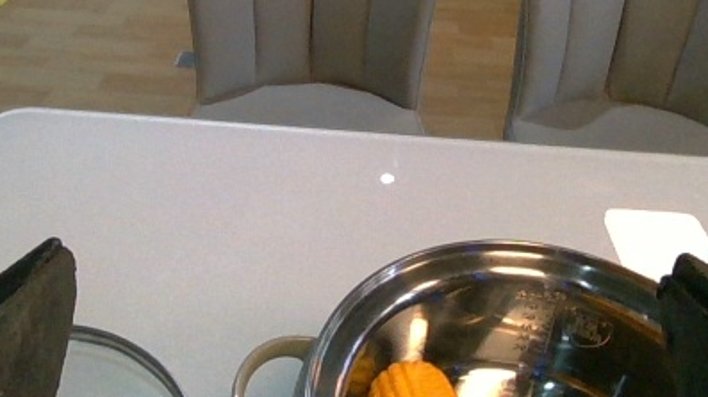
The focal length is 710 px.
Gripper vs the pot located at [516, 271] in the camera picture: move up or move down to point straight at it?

Down.

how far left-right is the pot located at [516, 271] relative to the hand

4.6 inches to the right.

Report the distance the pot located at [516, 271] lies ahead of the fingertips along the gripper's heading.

9.3 inches.

